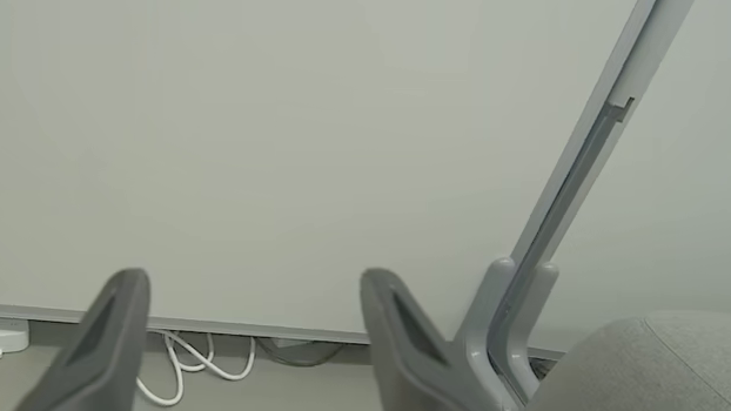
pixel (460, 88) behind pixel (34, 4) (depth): 0.20 m
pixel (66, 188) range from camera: 0.64 m
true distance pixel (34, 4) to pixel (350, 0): 0.33 m
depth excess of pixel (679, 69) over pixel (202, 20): 0.22 m
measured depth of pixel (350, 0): 0.65 m
